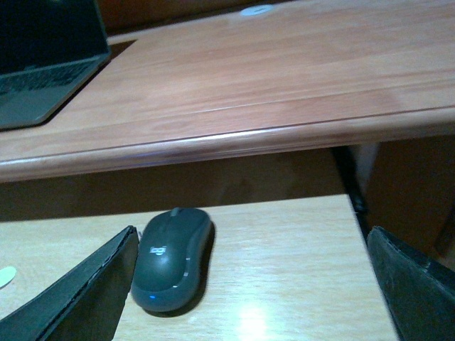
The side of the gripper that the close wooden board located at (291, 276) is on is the right.
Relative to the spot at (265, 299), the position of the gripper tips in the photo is higher.
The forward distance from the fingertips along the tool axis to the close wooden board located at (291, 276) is 0.078 meters.
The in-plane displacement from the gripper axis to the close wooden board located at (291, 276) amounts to 0.043 meters right and 0.114 meters down.
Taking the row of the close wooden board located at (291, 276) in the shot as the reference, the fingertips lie above it.
